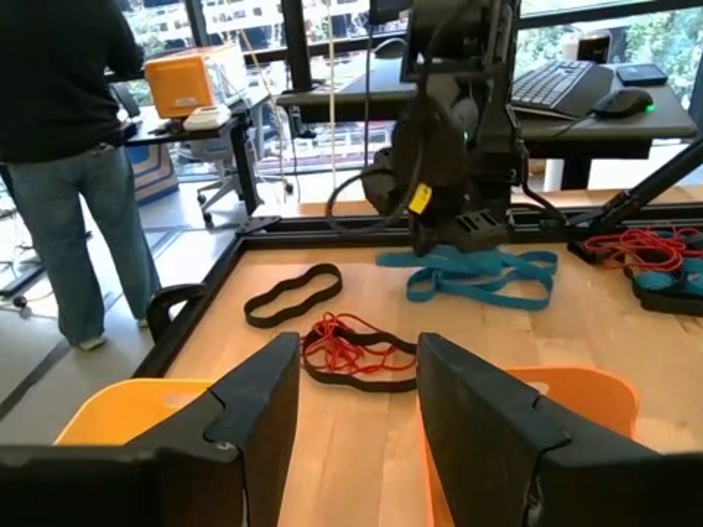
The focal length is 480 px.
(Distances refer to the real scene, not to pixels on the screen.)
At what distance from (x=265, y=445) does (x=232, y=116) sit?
2.073m

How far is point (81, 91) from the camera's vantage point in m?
1.401

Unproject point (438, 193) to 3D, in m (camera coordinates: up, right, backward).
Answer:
(0.067, 0.083, -0.468)

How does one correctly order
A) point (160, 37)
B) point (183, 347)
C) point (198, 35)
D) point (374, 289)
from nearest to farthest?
point (183, 347) < point (374, 289) < point (198, 35) < point (160, 37)

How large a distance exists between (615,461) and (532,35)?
11.445 feet

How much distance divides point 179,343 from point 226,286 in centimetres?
13.1

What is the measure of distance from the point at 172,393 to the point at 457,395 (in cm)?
33.8

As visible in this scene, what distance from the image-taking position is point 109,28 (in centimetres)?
140.3

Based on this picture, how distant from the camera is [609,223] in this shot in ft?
2.058

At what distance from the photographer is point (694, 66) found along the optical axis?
9.821ft

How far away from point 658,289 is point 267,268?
18.46 inches

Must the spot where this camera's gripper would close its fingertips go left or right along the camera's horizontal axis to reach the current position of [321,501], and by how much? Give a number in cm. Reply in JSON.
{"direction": "left", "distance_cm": 2.6}

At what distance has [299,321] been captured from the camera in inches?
21.83

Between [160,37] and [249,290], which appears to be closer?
[249,290]

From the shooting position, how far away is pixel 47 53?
1293 mm

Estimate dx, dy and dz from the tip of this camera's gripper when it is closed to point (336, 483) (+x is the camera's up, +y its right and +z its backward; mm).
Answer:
(-151, -15, -256)

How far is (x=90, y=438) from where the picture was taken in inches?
13.52

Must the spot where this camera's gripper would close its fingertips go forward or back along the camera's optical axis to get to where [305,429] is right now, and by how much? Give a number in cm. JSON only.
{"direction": "forward", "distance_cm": 30.4}

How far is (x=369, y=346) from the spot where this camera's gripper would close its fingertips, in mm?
401

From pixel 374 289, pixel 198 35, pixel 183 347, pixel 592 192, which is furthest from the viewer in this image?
pixel 198 35

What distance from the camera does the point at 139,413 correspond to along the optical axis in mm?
372

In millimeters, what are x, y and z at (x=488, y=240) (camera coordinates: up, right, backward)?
(21, 127, -453)

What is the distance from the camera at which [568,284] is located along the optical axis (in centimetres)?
57.0

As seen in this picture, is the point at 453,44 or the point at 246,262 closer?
the point at 453,44

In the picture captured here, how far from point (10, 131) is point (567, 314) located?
157.4 cm

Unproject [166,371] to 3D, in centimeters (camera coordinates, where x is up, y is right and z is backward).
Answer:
(-11.6, -19.9, -49.4)
